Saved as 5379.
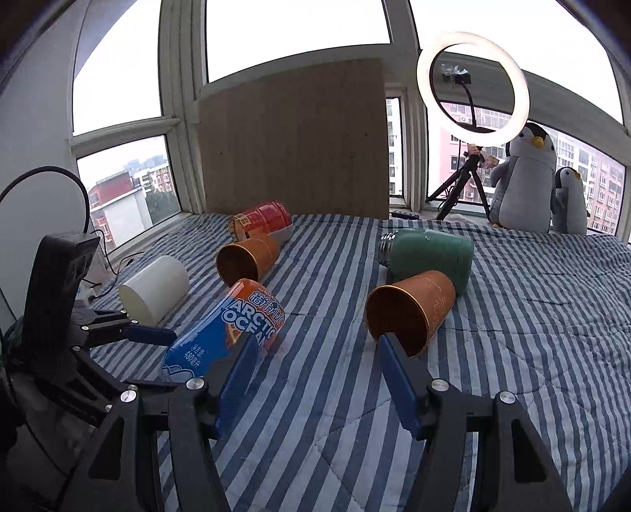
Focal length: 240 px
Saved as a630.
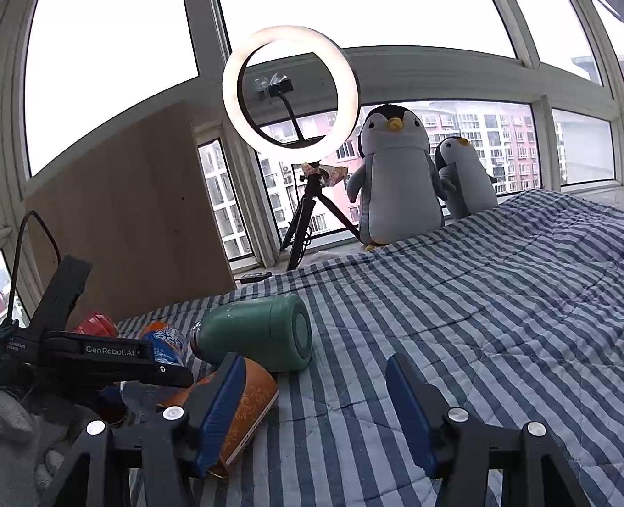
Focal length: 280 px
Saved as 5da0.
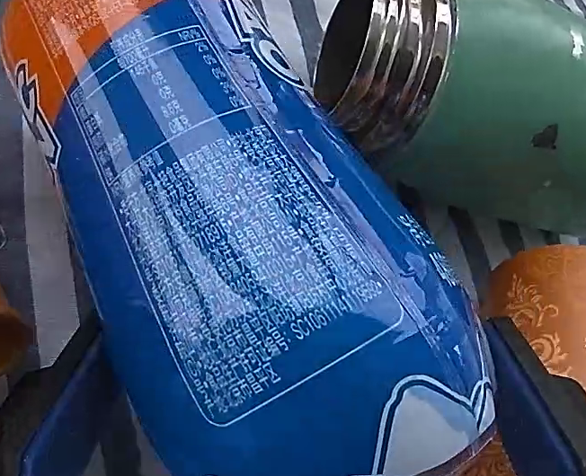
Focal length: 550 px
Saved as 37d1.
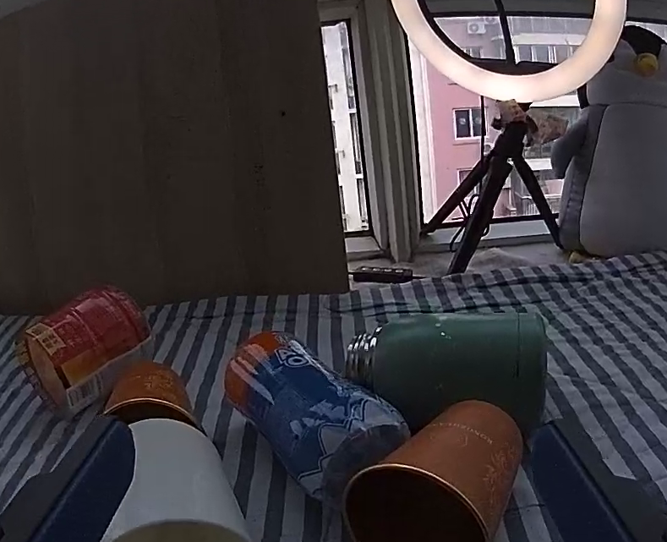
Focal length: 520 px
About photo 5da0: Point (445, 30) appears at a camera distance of 134 millimeters.
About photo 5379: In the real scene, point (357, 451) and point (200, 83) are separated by 956 millimeters, point to point.
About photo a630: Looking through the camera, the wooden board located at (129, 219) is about 498 millimeters away.
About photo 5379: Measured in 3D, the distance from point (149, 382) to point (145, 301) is 159 millimeters.
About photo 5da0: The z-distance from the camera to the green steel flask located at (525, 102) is 137 millimeters.
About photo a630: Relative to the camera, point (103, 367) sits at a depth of 136 millimeters.
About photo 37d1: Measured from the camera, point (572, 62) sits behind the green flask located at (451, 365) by 141 millimeters.
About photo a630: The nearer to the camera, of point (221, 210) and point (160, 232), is point (160, 232).
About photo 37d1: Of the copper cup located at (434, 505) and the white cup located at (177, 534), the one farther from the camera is the copper cup.
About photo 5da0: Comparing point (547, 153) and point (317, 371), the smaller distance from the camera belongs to point (317, 371).
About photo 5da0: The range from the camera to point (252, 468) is 76 millimeters.
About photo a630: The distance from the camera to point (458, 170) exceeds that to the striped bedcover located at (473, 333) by 309 millimeters.
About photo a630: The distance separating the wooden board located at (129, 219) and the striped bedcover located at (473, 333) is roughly 617 millimeters.
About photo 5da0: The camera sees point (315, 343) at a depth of 76 millimeters.
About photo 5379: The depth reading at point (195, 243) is 510 millimeters.
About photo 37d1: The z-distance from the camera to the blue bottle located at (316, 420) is 257 millimeters.
